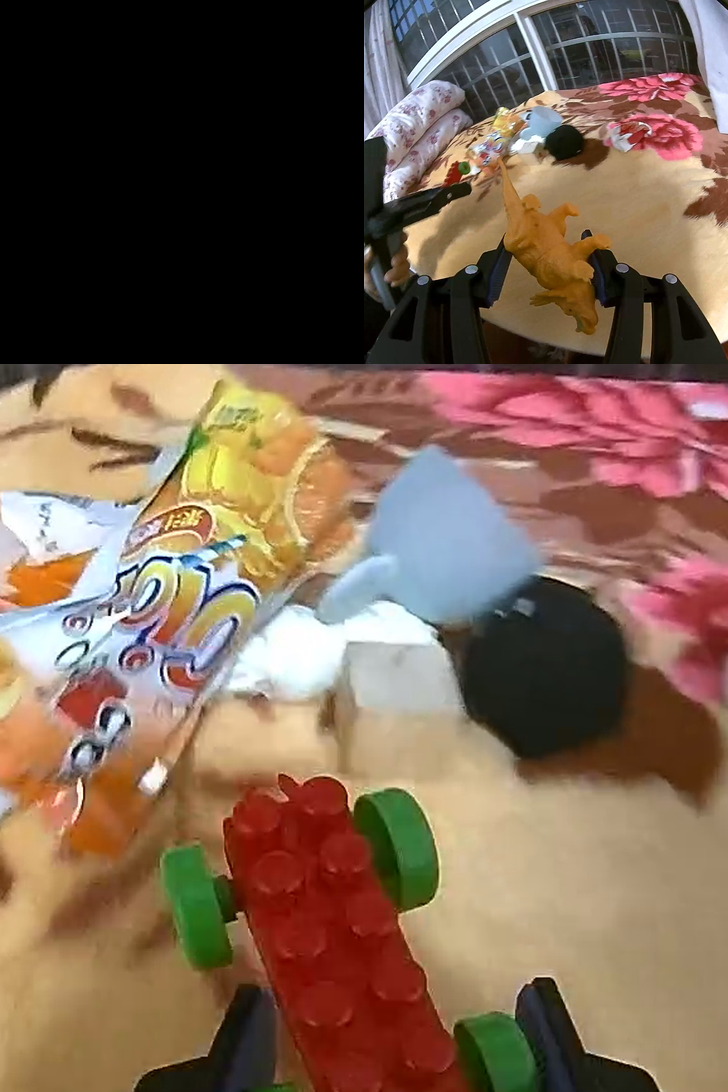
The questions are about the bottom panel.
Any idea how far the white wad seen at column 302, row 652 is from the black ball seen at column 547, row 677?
around 8.6 centimetres
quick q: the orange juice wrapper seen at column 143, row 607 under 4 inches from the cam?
nope
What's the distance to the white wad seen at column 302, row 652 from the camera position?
around 26.1 centimetres
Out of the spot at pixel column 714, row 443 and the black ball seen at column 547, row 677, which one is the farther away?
the spot at pixel column 714, row 443
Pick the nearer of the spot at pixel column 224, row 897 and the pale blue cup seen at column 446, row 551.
the spot at pixel column 224, row 897
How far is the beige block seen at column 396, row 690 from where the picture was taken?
around 24.6 centimetres
